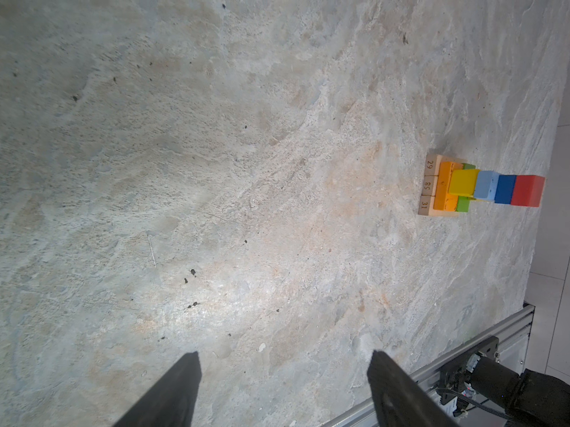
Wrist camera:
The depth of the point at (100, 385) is 170 mm.
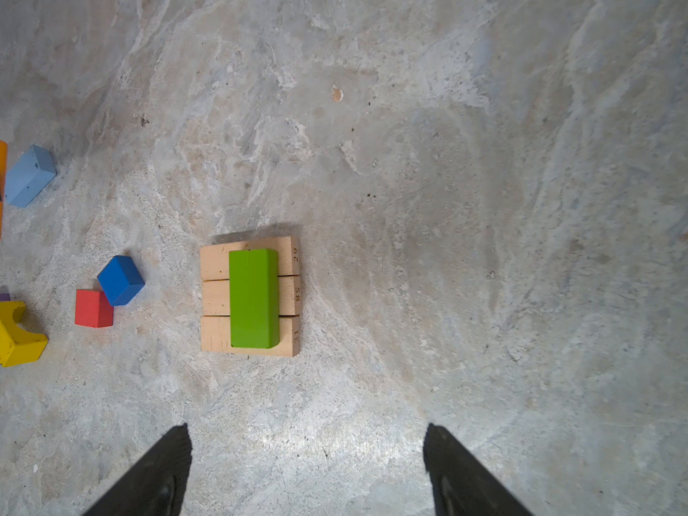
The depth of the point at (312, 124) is 211 mm.
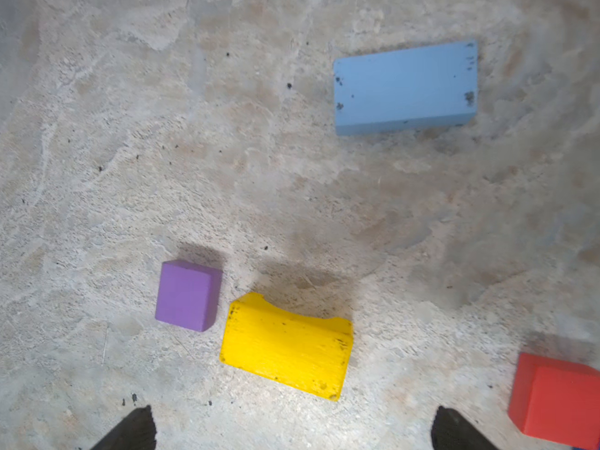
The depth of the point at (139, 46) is 180 mm.
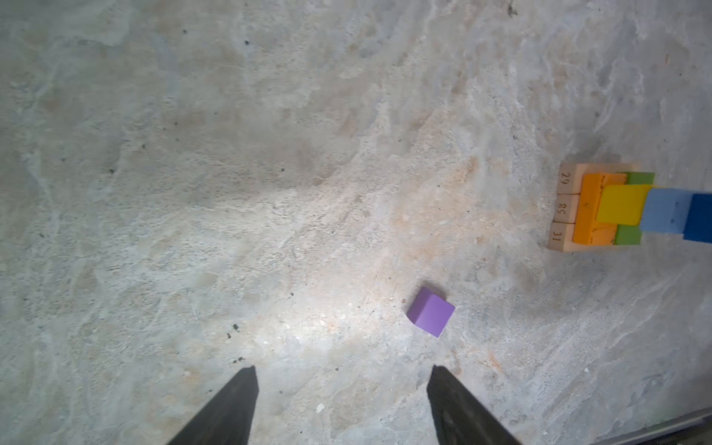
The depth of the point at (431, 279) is 225 mm.
